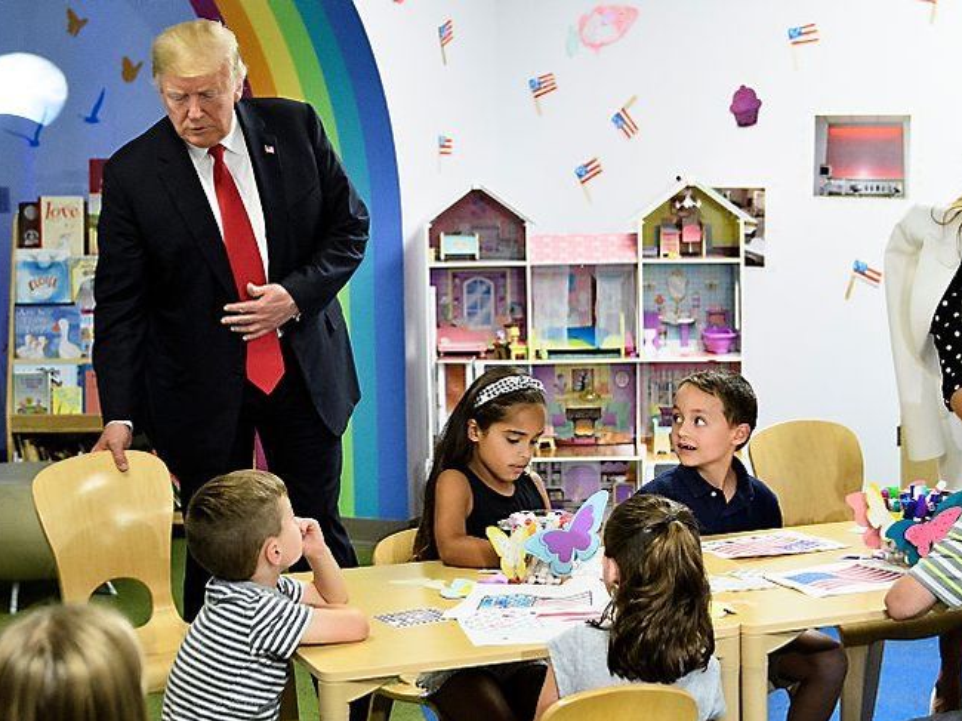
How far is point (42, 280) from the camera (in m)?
7.055
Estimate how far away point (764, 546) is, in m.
3.545
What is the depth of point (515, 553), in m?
3.217
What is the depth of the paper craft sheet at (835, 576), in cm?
323.2
